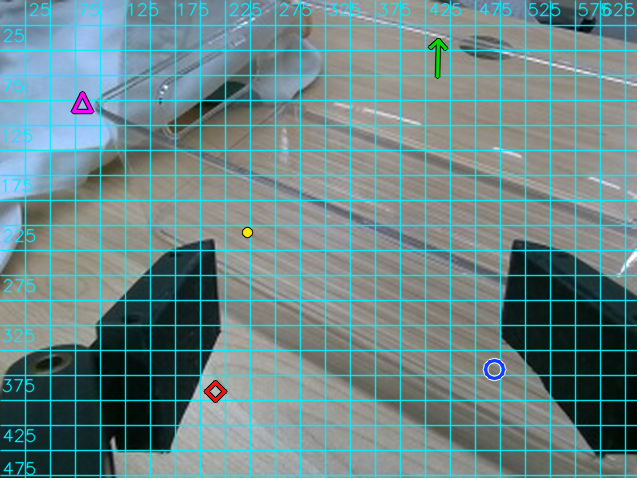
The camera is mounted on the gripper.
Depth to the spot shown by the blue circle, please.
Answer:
Roughly 0.190 meters from the viewpoint.
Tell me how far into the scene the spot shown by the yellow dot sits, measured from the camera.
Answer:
Roughly 0.244 meters.
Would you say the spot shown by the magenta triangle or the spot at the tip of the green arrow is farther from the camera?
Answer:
The spot at the tip of the green arrow is further away.
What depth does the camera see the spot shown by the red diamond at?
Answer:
Somewhere near 0.183 meters.
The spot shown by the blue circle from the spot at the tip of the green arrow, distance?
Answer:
My estimate is 0.335 meters.
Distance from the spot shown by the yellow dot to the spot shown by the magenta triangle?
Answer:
That's roughly 0.154 meters.
